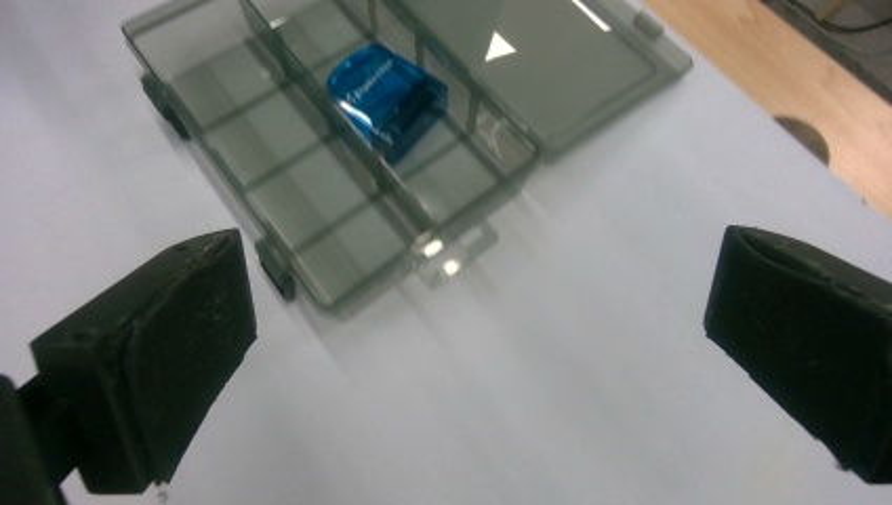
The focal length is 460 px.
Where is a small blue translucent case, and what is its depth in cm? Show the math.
Position in the image: (392, 99)
Endpoints: (347, 58), (425, 132)
Apparent size = √((425 - 347)² + (132 - 58)²) = 108 px
Actual size ≈ 5.9 cm
Distance = focal length · actual size / apparent size = 460 · 5.9 / 108 = 25.1 cm
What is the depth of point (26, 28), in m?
0.294
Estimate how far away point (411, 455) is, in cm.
21.2
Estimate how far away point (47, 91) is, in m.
0.277
